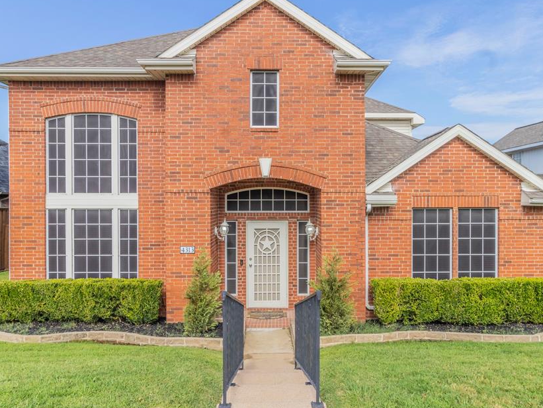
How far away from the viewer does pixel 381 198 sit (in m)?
8.46

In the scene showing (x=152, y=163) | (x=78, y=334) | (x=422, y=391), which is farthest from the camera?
(x=152, y=163)

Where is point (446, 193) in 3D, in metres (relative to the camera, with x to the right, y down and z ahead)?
(4.26, -0.26, 8.75)

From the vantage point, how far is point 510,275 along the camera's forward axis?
874 cm

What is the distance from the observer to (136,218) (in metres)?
9.35

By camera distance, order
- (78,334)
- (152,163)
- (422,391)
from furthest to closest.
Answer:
1. (152,163)
2. (78,334)
3. (422,391)

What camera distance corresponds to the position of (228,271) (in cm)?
976

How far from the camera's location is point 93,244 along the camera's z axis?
9.33 metres

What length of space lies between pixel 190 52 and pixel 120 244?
195 inches

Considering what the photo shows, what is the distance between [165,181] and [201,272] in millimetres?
2288

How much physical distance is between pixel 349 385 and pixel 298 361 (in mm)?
989

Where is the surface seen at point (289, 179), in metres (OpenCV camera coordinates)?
(0.42, -0.58, 8.54)

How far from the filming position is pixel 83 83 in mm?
9179

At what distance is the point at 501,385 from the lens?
194 inches

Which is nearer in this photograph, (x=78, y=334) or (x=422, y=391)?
(x=422, y=391)

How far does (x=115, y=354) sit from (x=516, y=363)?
690cm

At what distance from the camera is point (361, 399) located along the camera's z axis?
4.74 m

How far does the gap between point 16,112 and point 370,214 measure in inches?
352

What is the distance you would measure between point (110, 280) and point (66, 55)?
6060 millimetres

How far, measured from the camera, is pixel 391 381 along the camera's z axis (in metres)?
5.22

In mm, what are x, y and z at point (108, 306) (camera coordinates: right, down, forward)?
(-3686, 2321, 8423)

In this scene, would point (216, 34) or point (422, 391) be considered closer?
point (422, 391)
